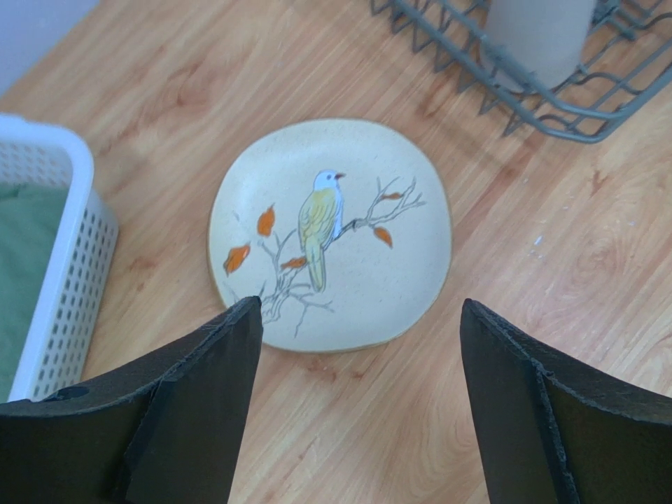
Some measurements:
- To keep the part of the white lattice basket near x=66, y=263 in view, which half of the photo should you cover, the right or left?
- Right
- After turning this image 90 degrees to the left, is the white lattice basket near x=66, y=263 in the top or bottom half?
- Bottom
